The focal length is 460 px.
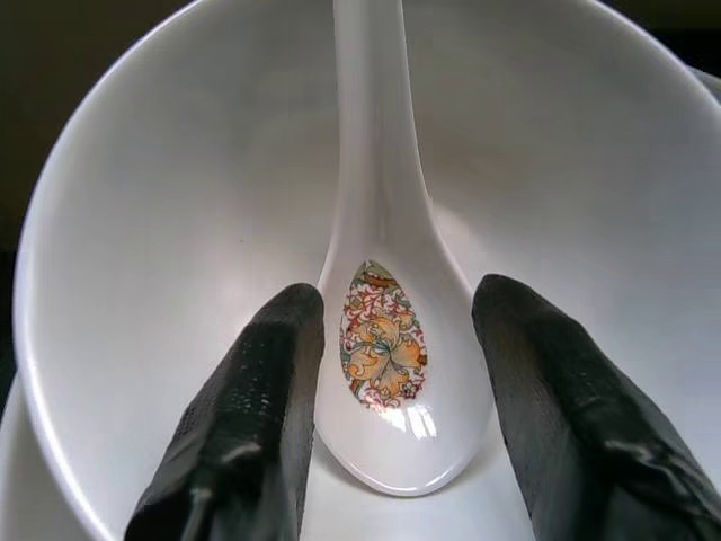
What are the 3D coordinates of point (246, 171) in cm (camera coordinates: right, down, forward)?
(-3.3, -2.7, 13.2)

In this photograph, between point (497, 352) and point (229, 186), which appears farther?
point (229, 186)

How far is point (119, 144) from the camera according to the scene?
105 millimetres

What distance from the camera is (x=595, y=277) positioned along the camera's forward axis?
0.429 feet

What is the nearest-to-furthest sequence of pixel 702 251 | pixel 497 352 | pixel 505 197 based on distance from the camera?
pixel 497 352
pixel 702 251
pixel 505 197

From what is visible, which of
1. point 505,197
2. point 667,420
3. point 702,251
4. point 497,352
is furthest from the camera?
point 505,197

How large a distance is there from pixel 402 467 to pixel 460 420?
2.0cm

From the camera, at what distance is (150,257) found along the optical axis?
0.122 metres

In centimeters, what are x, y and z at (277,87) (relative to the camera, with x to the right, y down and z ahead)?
(-2.2, -4.7, 12.1)

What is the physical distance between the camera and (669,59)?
10.7 centimetres

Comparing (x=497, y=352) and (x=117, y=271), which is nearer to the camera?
(x=497, y=352)

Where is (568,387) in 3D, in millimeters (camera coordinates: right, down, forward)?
(29, 17, 63)

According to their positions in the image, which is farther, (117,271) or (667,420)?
(117,271)

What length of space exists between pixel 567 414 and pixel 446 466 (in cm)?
7.2

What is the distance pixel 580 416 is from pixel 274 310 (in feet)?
0.172

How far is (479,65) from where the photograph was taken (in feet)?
0.400

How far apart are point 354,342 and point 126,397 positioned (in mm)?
61

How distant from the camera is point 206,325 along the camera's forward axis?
0.431 ft

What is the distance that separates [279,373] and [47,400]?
59mm

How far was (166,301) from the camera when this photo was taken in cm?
12.6

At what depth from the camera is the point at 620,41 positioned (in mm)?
109

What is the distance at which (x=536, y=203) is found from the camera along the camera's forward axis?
13.8cm

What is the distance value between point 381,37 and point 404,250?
2.27 inches
